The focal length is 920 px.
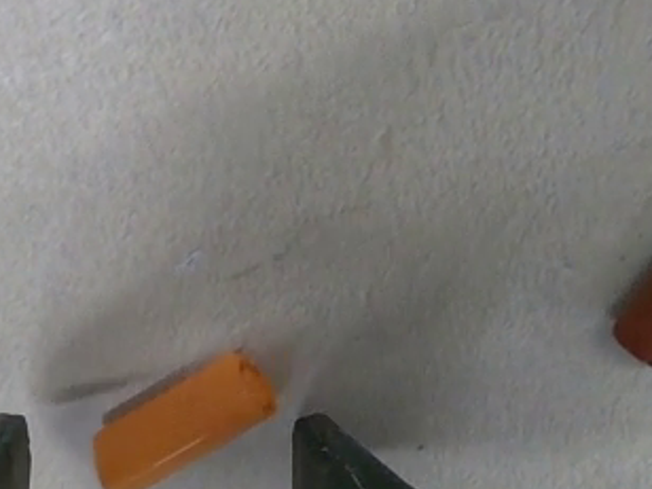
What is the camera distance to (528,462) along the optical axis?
0.497 ft

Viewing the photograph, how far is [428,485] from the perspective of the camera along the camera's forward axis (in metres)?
0.154

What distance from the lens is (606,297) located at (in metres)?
0.140

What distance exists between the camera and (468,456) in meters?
0.151

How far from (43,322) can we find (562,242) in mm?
80

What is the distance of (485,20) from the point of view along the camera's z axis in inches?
4.98

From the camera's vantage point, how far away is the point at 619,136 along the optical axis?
13.2cm

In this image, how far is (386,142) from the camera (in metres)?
0.132

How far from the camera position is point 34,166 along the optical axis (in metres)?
0.135

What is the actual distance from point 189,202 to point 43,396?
4.4cm

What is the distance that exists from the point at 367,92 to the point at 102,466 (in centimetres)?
7.4

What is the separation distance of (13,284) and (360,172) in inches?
2.26

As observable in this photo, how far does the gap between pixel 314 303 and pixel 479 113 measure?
3.6 cm

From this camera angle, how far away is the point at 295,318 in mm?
143

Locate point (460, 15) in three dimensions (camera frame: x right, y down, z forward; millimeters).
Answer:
(17, -29, 126)

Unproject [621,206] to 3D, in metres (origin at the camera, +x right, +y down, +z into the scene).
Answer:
(0.040, -0.005, 0.135)

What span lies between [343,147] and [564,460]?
0.062m

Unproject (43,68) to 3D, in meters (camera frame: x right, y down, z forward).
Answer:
(-0.041, -0.025, 0.129)
